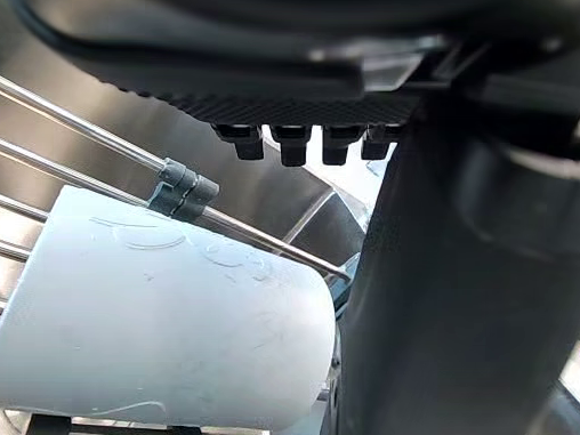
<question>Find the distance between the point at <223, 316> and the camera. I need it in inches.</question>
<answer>4.9</answer>
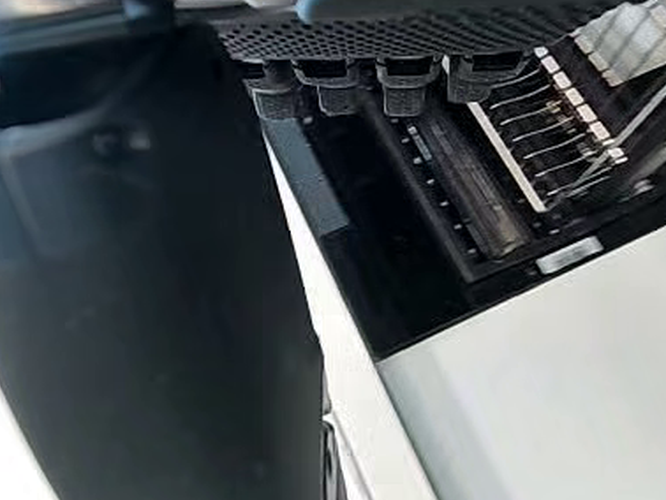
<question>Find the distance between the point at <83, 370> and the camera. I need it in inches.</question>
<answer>2.2</answer>
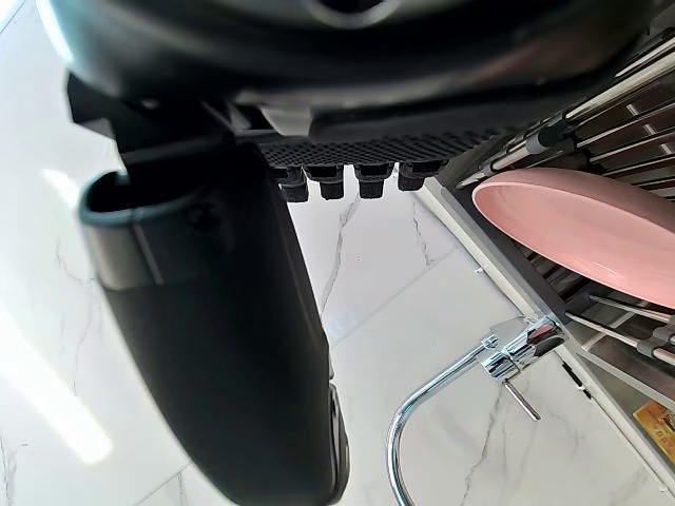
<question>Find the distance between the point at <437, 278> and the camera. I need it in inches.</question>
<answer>19.7</answer>
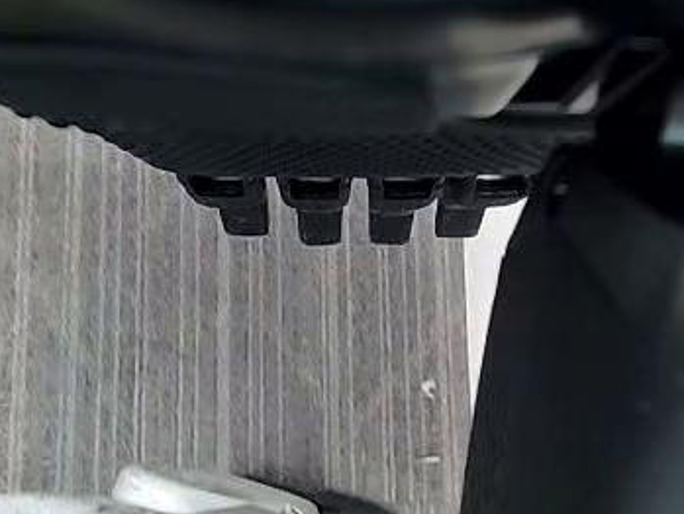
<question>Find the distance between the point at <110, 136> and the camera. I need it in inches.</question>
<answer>2.7</answer>
